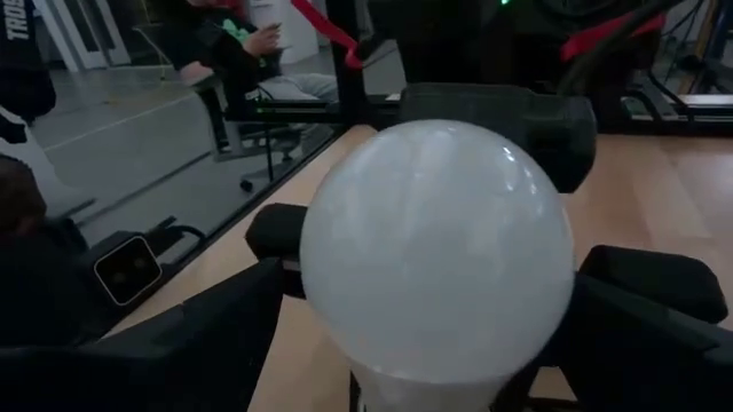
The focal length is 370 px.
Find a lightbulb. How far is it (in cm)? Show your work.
Position in the image: (436, 245)
Endpoints: (373, 139), (507, 380)
Size in pixels = sqrt((507 - 373)^2 + (380 - 139)^2) = 276 px
True size: about 5.4 cm
Distance from the camera = focal length * true size / size in pixels = 370 * 5.4 / 276 = 7.2 cm
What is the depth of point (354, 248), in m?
0.07
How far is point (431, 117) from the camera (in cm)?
13.6
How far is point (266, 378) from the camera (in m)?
0.22
